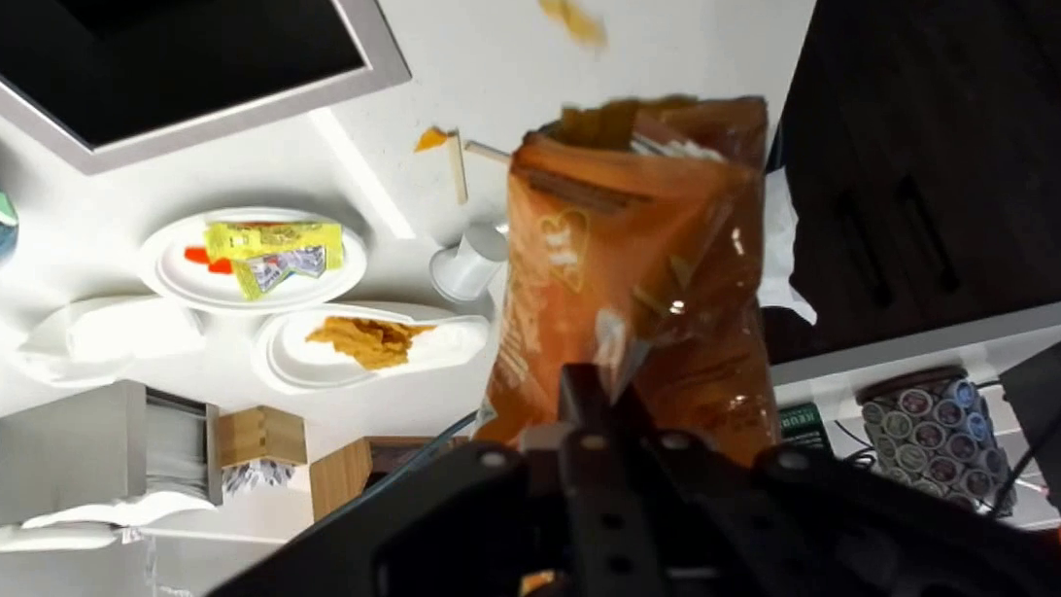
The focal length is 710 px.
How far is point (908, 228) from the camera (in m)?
1.18
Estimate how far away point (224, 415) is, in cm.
78.0
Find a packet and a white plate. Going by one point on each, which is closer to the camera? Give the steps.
Packet: pixel (633, 185), depth ≈ 15.1 cm
White plate: pixel (301, 367), depth ≈ 66.3 cm
Depths: 15.1 < 66.3
Answer: packet
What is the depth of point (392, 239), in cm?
49.9
